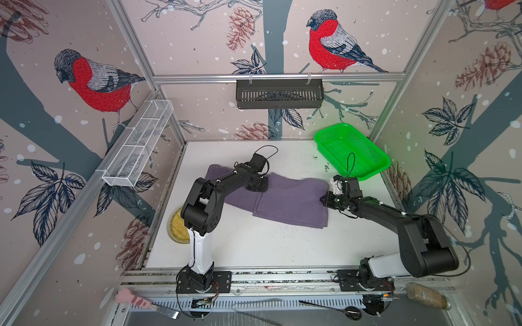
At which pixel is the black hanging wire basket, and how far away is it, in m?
(251, 94), 0.973 m
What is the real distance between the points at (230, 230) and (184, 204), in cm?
40.7
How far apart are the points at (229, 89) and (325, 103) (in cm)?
52.6
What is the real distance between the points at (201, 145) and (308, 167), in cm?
68.3
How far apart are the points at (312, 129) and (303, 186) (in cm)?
42.5
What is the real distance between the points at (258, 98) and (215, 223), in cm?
75.0
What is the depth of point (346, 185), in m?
0.745
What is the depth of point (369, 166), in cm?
109.8
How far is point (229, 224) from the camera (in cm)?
90.3
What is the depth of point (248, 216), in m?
0.930
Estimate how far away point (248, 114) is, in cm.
116.6
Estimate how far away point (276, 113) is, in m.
1.166
